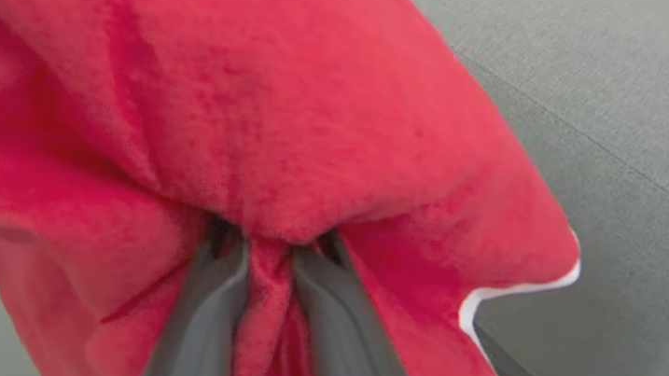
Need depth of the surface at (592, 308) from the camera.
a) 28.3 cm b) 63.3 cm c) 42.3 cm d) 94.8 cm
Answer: c) 42.3 cm
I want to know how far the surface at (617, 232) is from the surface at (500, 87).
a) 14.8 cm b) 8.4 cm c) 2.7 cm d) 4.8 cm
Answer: a) 14.8 cm
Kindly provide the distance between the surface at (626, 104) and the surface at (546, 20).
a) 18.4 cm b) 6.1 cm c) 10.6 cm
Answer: c) 10.6 cm
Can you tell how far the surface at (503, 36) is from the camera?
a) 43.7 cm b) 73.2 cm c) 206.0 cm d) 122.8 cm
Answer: a) 43.7 cm
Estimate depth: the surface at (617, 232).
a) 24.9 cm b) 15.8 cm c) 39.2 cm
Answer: c) 39.2 cm
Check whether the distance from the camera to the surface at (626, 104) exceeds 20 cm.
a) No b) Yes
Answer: b) Yes
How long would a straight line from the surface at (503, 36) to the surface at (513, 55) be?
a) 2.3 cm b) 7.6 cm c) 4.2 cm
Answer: a) 2.3 cm
